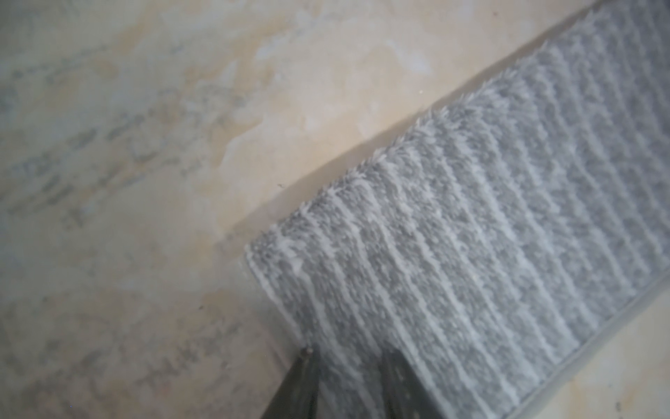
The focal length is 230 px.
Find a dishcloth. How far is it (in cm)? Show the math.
Pixel: (471, 253)
Endpoints: (431, 111), (595, 336)
Size in pixels = √((595 - 431)² + (336 - 111)²) = 278 px
Actual size ≈ 12.0 cm
Depth = focal length · actual size / size in pixels = 230 · 12.0 / 278 = 9.9 cm
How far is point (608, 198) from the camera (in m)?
0.108
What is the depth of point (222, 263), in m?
0.092
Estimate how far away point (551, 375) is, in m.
0.101
